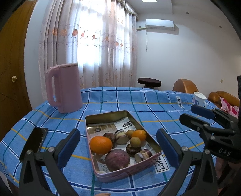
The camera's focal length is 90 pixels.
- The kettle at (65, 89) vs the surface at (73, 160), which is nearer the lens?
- The surface at (73, 160).
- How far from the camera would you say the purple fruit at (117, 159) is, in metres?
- ~0.151 m.
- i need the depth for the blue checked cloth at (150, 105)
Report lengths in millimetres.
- ~464 mm.
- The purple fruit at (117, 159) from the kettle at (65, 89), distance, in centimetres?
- ~33.5 cm.
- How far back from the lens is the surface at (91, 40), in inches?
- ~41.1 in.
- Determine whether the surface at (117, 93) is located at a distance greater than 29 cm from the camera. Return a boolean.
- True
